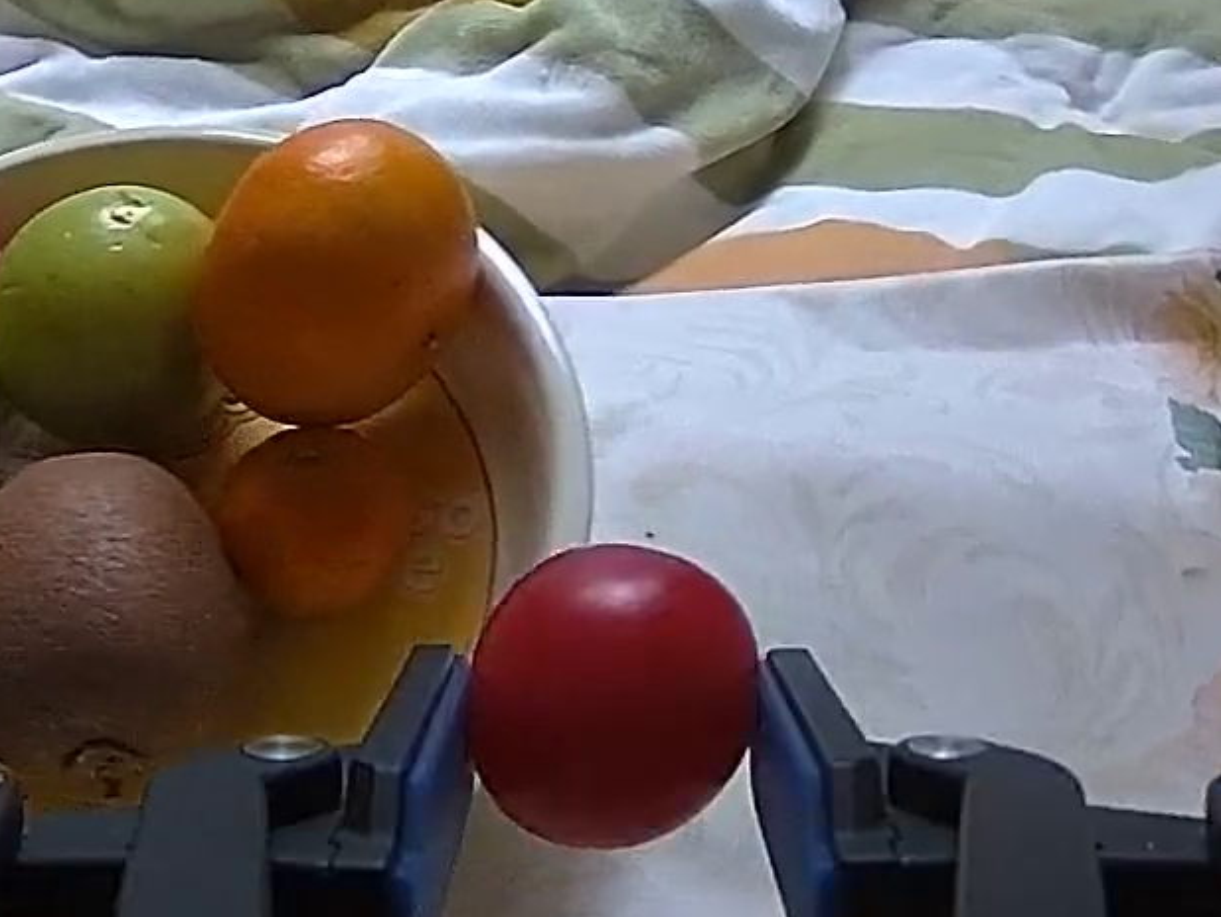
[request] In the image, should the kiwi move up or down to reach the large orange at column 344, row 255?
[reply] up
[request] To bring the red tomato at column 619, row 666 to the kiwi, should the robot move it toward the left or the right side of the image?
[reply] left
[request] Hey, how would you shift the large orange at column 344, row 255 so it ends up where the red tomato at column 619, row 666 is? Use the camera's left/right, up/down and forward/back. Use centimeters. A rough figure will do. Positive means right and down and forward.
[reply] 5, 4, -12
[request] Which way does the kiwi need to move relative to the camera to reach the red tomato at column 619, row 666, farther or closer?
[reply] closer
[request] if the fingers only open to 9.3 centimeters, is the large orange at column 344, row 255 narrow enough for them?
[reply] yes
